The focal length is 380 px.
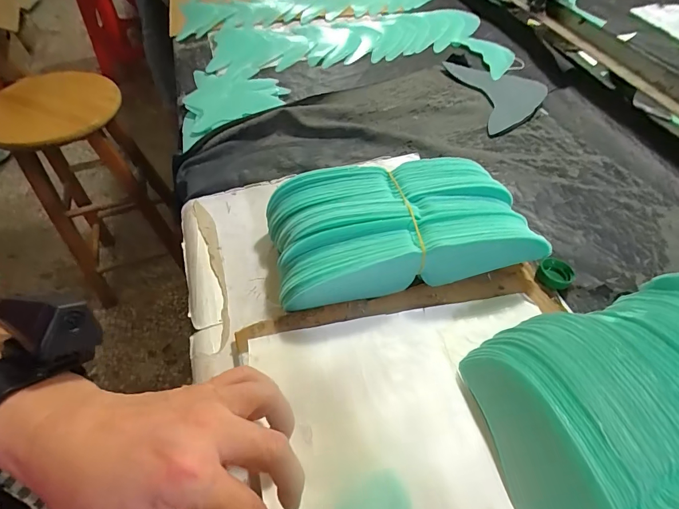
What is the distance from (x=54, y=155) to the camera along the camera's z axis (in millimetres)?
988

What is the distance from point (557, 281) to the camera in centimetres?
36.4

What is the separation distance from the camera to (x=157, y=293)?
119.8 centimetres

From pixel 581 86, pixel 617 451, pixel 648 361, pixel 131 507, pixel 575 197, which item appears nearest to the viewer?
pixel 131 507

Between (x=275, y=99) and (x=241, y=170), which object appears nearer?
(x=241, y=170)

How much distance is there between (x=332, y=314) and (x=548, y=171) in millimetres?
328

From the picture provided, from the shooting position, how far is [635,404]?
24.1 centimetres

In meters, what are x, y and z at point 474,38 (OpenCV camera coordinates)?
(0.238, -0.381, 0.673)

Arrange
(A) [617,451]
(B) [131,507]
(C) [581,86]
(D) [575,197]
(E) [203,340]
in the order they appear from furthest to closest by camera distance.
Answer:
(C) [581,86] → (D) [575,197] → (E) [203,340] → (A) [617,451] → (B) [131,507]

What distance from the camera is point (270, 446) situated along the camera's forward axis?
214 millimetres

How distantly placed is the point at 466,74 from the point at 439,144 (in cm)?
18.0

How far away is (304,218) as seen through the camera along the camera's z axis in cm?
34.2

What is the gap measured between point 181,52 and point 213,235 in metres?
0.482

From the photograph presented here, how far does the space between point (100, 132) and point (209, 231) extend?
63.0 cm

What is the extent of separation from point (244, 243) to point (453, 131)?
1.035 ft

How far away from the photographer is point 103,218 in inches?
48.71

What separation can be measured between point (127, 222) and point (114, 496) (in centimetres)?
119.4

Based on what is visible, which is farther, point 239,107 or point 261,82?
point 261,82

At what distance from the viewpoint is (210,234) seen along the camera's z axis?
41.2cm

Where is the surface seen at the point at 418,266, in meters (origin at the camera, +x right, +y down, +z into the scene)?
(0.069, 0.011, 0.335)

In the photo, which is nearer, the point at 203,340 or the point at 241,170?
the point at 203,340

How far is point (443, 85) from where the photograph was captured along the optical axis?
1.913 feet

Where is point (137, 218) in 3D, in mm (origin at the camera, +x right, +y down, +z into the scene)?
(-626, -112, 1185)
